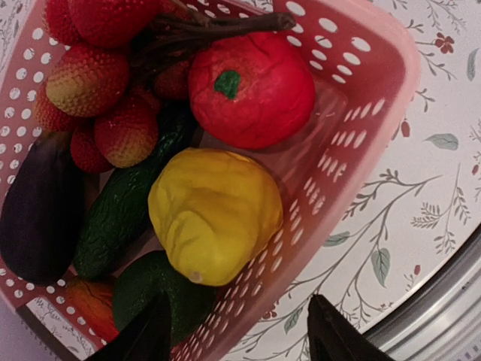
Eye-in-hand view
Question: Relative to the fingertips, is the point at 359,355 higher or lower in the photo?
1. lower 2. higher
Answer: 1

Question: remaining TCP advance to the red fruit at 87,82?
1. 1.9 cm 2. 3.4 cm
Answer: 2

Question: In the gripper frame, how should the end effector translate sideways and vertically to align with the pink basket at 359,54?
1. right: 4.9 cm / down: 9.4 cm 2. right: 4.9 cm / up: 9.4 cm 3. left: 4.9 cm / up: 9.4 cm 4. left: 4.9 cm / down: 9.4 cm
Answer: 2

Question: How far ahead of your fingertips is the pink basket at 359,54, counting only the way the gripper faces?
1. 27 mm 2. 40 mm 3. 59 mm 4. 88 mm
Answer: 2

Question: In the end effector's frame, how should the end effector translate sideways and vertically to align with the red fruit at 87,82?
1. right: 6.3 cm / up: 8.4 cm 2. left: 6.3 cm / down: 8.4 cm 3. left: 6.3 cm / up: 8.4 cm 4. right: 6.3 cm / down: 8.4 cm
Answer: 3

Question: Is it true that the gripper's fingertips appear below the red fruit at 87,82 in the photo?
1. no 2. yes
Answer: 2

